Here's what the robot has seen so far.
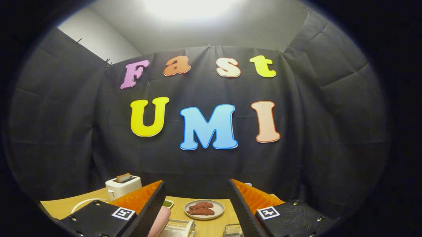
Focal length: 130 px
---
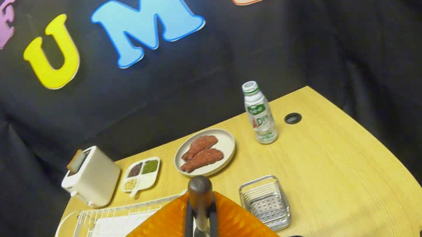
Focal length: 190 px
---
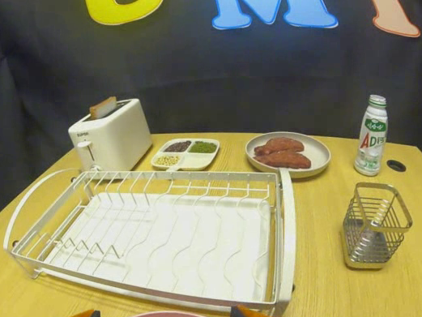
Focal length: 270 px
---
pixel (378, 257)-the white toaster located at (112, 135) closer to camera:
pixel (378, 257)
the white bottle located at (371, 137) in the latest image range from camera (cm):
48.8
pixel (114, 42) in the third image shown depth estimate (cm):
72.8
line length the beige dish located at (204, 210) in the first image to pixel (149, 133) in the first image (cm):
61.6
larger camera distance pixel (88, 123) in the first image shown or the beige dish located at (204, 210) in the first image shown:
pixel (88, 123) in the first image shown
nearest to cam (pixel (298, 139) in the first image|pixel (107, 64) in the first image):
pixel (298, 139) in the first image
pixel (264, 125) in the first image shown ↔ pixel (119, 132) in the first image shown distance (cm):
100.6
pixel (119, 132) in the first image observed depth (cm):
76.4
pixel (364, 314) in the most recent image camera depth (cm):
23.6
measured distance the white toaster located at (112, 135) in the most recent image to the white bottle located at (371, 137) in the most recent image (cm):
56.1
